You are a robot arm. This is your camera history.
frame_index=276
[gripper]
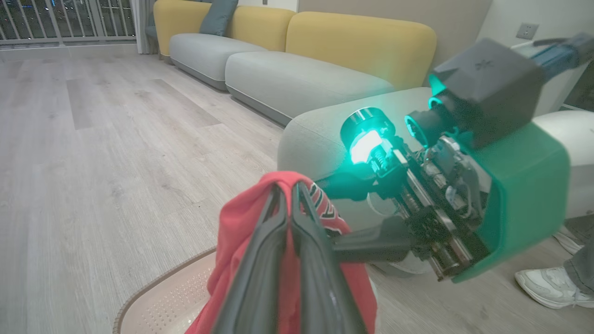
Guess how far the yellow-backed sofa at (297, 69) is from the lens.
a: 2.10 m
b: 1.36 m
b: 1.36 m
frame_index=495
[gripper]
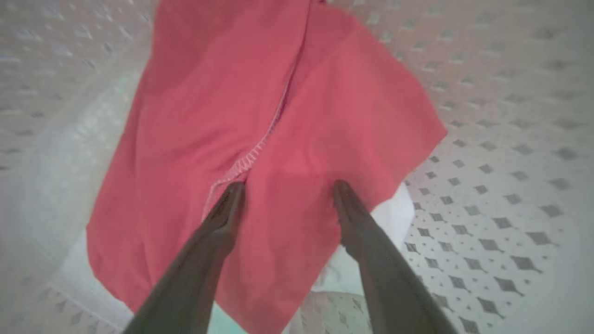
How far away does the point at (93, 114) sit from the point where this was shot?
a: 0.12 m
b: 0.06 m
a: 0.12 m
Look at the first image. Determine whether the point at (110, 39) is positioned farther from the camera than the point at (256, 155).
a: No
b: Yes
b: Yes
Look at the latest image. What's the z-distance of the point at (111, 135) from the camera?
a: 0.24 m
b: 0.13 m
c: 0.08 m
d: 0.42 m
b: 0.13 m
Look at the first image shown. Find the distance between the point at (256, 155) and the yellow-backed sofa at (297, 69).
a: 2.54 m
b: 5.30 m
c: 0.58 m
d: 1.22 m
c: 0.58 m
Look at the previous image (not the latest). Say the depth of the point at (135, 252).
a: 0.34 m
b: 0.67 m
b: 0.67 m
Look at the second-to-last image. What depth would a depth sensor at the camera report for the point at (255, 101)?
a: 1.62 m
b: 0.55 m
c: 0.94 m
a: 1.62 m
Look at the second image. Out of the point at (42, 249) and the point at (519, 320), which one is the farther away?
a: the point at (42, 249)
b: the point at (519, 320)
a: the point at (42, 249)
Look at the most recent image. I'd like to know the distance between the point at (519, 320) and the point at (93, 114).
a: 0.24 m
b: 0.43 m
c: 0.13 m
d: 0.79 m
a: 0.24 m
